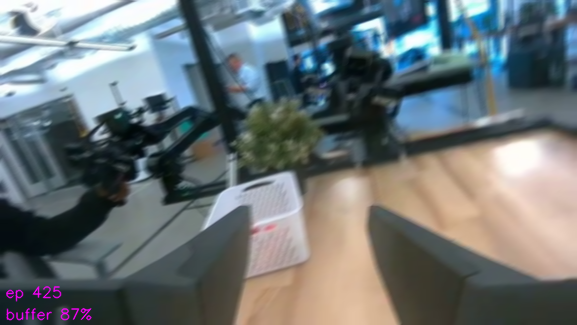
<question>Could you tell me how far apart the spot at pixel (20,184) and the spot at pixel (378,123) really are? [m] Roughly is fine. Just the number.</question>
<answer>6.0</answer>
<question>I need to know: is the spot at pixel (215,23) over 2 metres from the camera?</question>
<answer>yes</answer>
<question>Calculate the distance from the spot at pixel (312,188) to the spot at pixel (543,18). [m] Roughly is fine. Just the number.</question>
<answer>4.2</answer>
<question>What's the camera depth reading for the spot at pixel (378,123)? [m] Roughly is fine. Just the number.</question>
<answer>0.7</answer>
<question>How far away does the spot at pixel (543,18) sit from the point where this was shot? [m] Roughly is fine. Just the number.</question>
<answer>3.3</answer>
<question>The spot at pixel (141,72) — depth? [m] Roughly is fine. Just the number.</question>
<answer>5.0</answer>
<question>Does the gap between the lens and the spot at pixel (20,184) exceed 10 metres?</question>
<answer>no</answer>
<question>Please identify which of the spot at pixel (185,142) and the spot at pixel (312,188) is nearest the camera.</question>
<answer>spot at pixel (312,188)</answer>
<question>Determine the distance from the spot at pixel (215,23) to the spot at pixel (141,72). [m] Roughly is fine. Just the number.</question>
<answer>1.5</answer>
